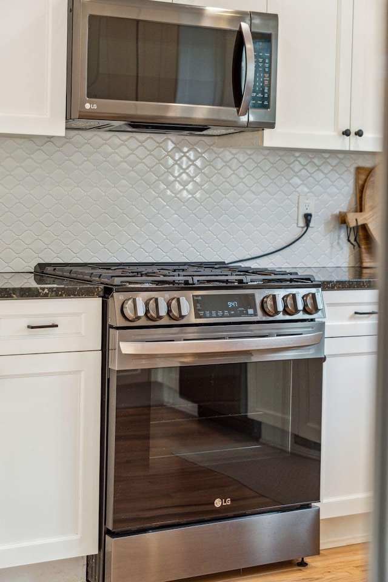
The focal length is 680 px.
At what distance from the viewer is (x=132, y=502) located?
2.03 meters

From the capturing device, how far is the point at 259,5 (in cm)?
256

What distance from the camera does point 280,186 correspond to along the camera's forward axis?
2994 mm

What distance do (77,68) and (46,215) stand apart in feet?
1.92

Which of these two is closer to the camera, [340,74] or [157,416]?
[157,416]

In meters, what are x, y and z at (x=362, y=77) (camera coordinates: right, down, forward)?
(0.69, -0.87, 2.79)

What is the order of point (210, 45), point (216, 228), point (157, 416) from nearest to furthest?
point (157, 416) < point (210, 45) < point (216, 228)

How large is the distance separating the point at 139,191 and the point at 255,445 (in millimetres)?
1107

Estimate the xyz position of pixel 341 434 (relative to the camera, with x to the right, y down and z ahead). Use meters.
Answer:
(0.53, 0.52, 2.47)

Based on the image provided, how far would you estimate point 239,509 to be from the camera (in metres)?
2.21

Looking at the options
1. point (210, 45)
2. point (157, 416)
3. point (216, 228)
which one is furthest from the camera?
point (216, 228)

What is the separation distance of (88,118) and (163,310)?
2.41 ft

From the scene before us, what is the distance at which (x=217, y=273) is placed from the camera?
232cm

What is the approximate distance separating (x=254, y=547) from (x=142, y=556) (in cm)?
40

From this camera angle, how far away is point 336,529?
256 cm

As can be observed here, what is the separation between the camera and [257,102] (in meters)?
2.51

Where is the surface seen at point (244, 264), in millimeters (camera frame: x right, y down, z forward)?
(219, -114, 2951)

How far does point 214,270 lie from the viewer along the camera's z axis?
2.48m

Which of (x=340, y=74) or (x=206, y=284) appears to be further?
(x=340, y=74)

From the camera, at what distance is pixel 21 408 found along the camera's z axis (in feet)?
6.46

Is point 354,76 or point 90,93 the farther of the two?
point 354,76

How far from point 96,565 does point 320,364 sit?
0.98m

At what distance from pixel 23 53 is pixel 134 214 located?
2.46ft
